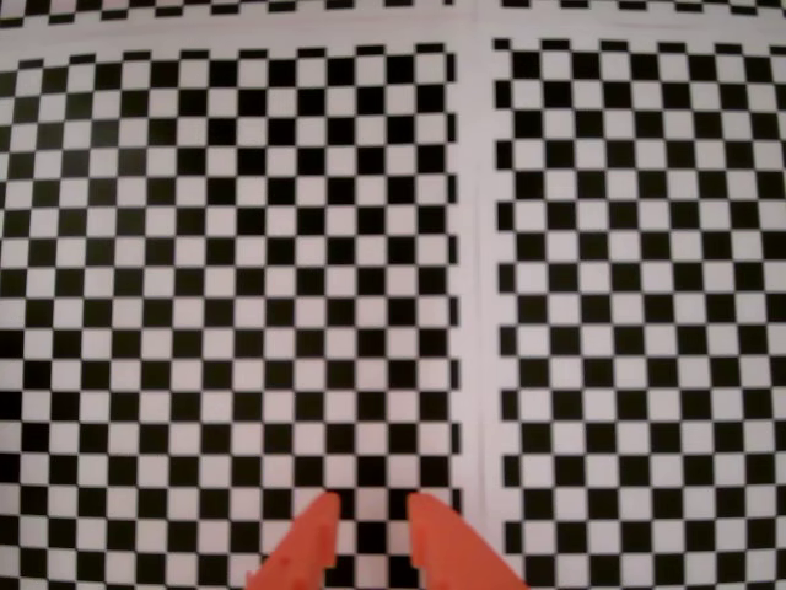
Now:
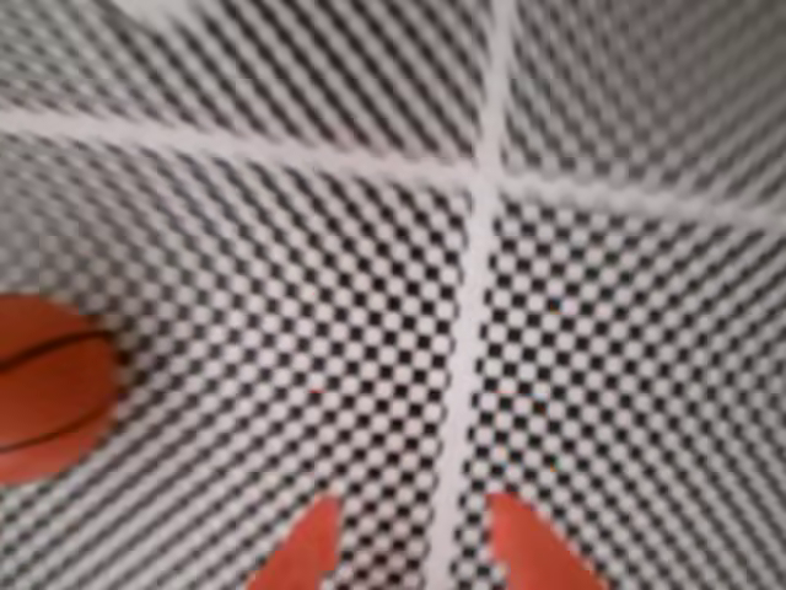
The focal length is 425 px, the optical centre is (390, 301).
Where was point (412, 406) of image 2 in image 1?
[400, 432]
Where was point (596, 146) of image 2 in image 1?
out of view
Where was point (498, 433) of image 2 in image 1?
[555, 461]
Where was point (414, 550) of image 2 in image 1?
out of view
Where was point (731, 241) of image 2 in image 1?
out of view
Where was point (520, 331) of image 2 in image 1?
[570, 275]
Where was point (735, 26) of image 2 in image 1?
out of view
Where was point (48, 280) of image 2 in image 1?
out of view
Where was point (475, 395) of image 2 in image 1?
[508, 398]
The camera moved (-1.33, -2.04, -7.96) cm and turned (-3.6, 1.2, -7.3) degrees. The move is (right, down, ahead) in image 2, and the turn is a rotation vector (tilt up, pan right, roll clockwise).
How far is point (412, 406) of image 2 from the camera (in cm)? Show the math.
Same point in image 1: (400, 432)
Lens distortion: small
Corrected for the turn = (400, 432) rotated by (3.6, -1.2, 7.3) degrees = (376, 403)
Parallax in x = 376 - 412 = -36 px
Pixels from centre = 376 - 390 = -14 px
Depth = (focal length × move right - pixels from centre × move ahead) / parallax = (425 × (-1.33) - (-14) × (-7.96)) / (-36) = (-565.25 - 111.44) / (-36) = -676.69 / (-36) = 18.8 cm
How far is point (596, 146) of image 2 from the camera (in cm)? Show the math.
Same point in image 1: out of view, so can't triangulate
Depth by eye ≈ 17.6 cm
